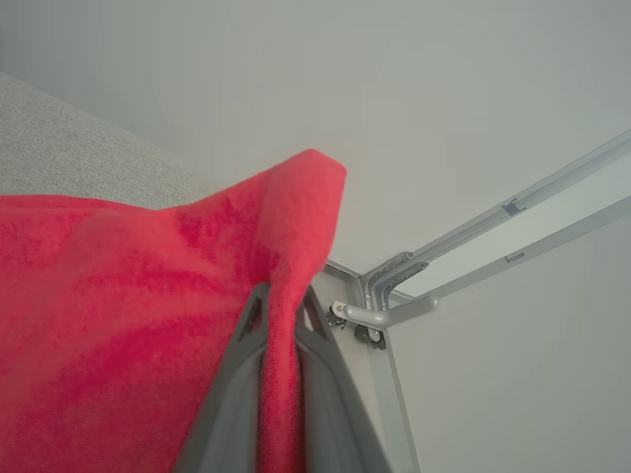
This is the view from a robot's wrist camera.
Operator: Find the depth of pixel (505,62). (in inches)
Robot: Roughly 20.6 in.
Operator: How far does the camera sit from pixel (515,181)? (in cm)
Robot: Estimated at 68.7 cm.
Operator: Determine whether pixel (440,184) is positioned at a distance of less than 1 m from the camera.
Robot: Yes.
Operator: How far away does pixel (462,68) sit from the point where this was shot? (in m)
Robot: Roughly 0.524 m.
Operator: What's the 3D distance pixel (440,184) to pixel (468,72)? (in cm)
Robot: They're about 21.0 cm apart.
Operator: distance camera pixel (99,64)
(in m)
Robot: The camera is 0.459 m from pixel (99,64).
